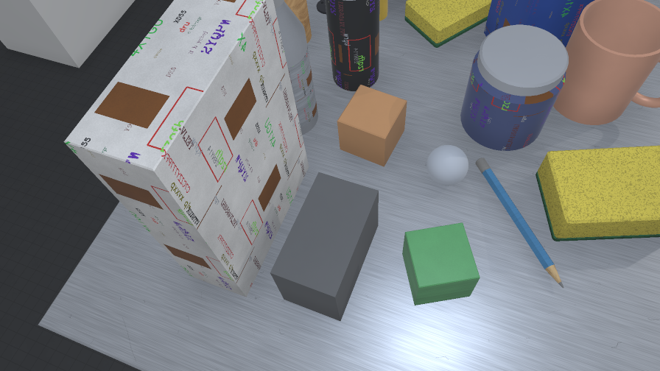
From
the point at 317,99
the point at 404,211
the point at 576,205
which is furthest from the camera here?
the point at 317,99

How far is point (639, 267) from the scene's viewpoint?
1.427 feet

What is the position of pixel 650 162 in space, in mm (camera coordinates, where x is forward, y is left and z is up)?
(441, -287, 21)

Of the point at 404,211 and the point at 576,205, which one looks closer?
the point at 576,205

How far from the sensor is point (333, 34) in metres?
0.495

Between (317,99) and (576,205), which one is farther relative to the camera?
(317,99)

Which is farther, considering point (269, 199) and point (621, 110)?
point (621, 110)

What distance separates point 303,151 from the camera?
48.4 centimetres

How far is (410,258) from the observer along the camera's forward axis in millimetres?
409

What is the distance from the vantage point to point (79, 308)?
1.497 ft

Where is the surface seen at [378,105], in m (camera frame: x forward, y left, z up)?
(0.483, -0.048, 0.078)

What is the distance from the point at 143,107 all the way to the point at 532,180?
14.59 inches

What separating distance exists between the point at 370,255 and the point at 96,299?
0.847 feet

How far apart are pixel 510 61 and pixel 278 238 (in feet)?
0.876

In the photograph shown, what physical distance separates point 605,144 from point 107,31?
1.765 metres

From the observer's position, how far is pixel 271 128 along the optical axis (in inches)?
15.42

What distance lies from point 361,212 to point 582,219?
189 mm

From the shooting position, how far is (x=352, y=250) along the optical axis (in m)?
0.390

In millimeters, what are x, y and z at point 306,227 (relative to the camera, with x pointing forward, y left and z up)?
(403, 20, -35)

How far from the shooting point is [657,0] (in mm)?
596

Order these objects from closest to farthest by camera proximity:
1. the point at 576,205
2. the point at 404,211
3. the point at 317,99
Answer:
the point at 576,205 → the point at 404,211 → the point at 317,99

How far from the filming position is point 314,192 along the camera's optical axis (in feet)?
1.375

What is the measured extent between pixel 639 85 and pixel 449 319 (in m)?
0.289
